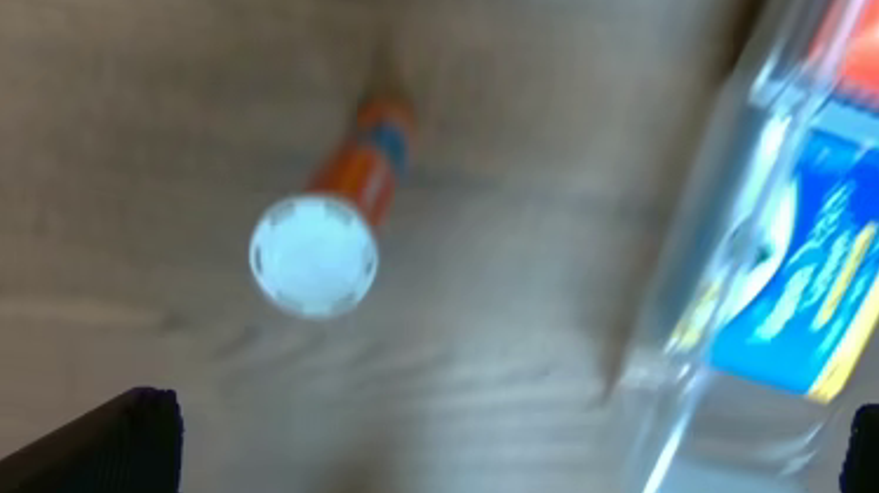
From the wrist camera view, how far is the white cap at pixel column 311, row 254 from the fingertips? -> 4.8 inches
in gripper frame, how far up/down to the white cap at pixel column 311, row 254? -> down 1.6 inches
